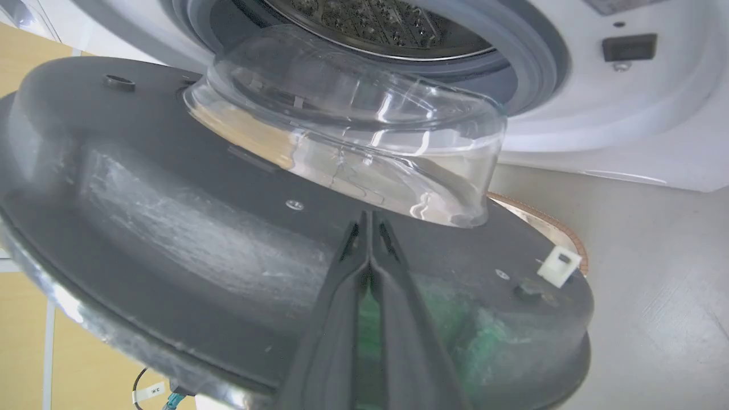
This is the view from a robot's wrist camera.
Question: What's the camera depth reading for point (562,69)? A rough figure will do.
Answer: ~0.17 m

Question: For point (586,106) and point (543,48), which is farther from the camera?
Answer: point (586,106)

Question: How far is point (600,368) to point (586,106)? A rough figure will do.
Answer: ~0.53 m

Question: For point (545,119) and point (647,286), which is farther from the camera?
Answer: point (647,286)

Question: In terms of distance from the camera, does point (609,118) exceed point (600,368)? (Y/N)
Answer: N

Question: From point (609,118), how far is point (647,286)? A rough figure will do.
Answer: ~0.42 m

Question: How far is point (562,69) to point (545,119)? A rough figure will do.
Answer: ~0.11 m

